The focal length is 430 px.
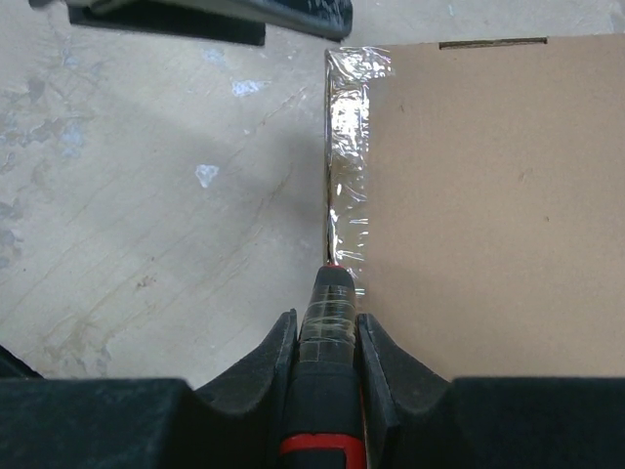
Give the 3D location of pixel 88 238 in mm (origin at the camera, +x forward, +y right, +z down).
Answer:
(311, -160, 3)

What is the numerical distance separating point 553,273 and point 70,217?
0.318 m

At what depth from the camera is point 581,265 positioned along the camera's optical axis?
0.682 feet

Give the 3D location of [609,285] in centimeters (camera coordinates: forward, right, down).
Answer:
(20.5, 15.1, 2.6)

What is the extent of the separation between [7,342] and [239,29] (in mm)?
272

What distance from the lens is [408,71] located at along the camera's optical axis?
235 mm

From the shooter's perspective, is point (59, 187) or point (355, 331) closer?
point (355, 331)

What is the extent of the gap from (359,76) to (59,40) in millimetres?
253

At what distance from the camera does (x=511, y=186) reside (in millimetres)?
218

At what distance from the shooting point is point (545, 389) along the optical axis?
33 mm

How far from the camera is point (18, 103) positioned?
33.5 cm

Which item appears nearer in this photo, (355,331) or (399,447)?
(399,447)

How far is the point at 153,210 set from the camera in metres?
0.309

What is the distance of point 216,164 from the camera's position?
308 millimetres

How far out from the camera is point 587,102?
220mm

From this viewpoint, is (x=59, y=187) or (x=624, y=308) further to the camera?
(x=59, y=187)

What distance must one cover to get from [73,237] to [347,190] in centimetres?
21.0
